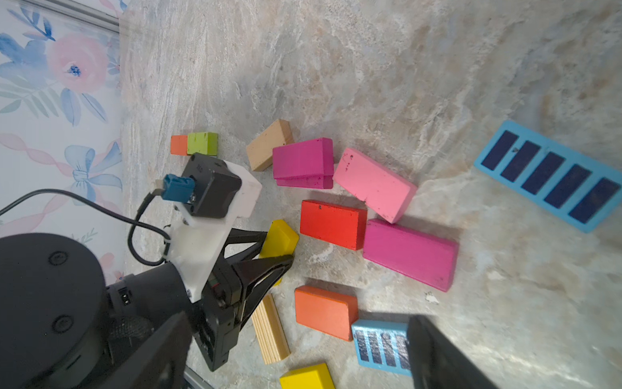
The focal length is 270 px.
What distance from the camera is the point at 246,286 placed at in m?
0.211

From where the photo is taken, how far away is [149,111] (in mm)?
534

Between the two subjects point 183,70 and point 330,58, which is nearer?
point 330,58

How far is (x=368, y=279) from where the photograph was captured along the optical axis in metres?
0.230

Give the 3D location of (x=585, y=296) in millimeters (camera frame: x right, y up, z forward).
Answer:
(144, -49, 149)

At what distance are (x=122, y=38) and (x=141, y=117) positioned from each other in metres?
0.257

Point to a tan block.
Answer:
[270, 143]

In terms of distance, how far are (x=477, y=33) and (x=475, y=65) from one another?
0.019 m

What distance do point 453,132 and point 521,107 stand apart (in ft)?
0.121

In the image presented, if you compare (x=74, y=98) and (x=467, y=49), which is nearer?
(x=467, y=49)

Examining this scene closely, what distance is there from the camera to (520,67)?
0.159 meters

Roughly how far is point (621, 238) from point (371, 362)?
16.6 centimetres

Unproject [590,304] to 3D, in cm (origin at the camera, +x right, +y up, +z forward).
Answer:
(14.6, -5.3, 14.8)

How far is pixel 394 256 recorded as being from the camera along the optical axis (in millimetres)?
199

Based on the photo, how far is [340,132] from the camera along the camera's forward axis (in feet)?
0.793

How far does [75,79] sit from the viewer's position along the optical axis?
0.653 meters

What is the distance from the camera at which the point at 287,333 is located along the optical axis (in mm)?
294

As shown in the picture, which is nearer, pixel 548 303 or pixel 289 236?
pixel 548 303
